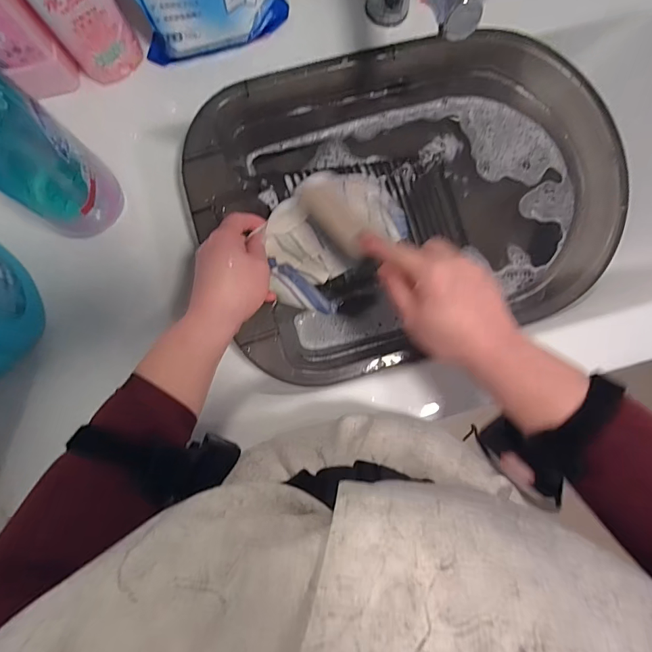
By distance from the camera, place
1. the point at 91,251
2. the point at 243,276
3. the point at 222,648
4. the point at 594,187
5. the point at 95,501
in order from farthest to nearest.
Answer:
the point at 594,187 → the point at 91,251 → the point at 243,276 → the point at 95,501 → the point at 222,648

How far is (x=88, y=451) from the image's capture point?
293mm

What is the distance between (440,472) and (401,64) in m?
0.434

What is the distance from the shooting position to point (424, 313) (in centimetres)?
33.7

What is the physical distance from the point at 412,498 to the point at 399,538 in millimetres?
23

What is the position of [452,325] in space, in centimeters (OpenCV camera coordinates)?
(9.8, 0.0, 32.6)

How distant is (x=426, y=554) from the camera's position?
0.157 metres

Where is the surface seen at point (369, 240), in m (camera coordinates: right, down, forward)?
(0.041, -0.080, 0.392)

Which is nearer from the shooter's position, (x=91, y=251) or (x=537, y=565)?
(x=537, y=565)

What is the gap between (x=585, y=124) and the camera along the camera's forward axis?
0.490 meters

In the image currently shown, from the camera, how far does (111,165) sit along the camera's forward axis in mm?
470

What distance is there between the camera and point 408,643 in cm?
14.0

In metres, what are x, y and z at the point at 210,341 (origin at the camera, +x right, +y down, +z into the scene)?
(-0.090, 0.012, 0.326)

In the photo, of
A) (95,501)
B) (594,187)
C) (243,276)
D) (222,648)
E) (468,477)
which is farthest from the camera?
(594,187)

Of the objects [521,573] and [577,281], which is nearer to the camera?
[521,573]

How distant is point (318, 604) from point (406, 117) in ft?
1.770

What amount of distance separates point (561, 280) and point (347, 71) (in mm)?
339

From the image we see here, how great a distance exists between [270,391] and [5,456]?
0.869 ft

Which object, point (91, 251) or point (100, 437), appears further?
point (91, 251)

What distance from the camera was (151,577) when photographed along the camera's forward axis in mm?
147

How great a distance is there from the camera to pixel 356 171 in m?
0.498

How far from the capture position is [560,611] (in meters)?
0.146

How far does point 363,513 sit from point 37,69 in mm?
468
